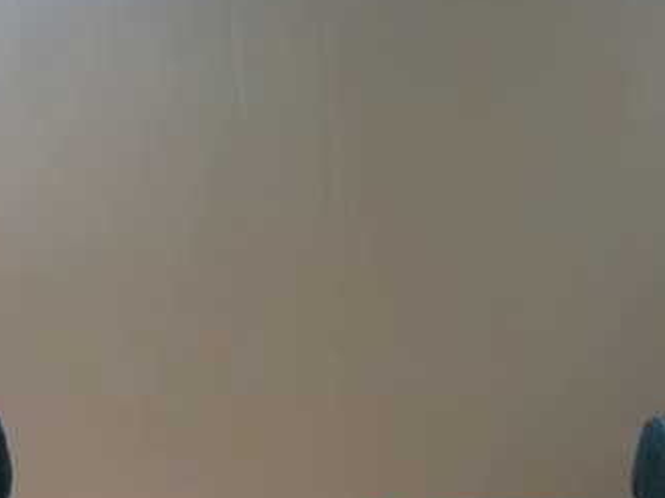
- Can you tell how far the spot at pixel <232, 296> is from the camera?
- 69.4 centimetres
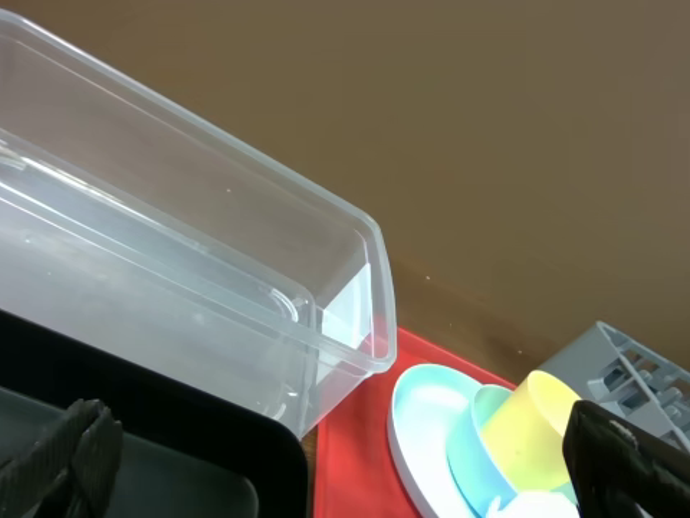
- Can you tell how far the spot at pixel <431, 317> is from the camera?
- 55.0 centimetres
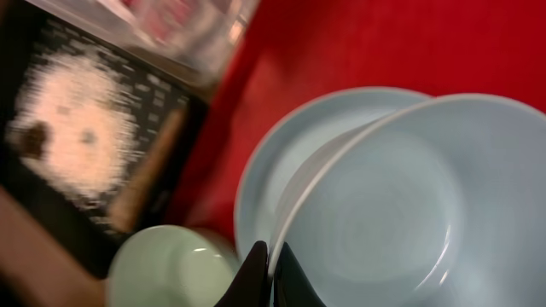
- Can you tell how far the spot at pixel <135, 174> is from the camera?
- 24.1 centimetres
